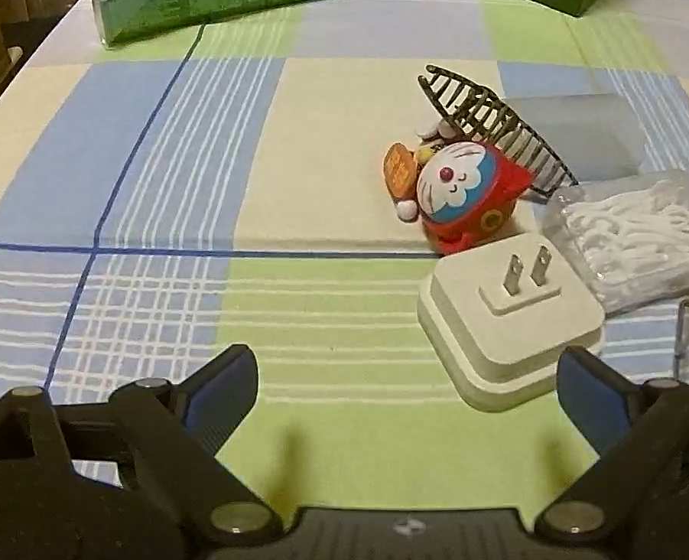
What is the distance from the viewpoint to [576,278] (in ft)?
0.70

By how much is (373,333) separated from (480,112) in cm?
10.9

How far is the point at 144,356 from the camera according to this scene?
0.22 meters

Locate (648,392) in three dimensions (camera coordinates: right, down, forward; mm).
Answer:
(57, 23, 97)

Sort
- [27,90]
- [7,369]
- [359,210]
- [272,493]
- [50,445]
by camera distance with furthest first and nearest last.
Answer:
[27,90], [359,210], [7,369], [272,493], [50,445]

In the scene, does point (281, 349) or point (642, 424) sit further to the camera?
point (281, 349)

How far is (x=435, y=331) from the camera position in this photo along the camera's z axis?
219mm

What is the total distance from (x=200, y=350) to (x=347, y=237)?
85 millimetres

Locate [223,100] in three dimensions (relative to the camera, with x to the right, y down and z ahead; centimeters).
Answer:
(-7.5, -10.7, 32.9)

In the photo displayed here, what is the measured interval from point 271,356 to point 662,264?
171mm

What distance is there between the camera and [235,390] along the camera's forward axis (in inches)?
5.10

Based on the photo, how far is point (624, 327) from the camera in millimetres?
227

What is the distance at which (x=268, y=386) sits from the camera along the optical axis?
21.6 cm

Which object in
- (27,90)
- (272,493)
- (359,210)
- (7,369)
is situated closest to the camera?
(272,493)

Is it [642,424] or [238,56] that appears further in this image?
[238,56]

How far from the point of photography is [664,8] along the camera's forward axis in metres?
0.43

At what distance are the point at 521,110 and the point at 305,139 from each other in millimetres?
118

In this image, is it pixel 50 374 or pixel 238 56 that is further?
pixel 238 56

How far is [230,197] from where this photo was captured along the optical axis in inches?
10.99

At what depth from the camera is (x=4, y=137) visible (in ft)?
1.03

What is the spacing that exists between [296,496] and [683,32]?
476mm

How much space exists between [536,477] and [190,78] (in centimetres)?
30.5

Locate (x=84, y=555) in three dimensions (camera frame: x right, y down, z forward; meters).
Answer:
(-0.030, 0.032, 0.055)
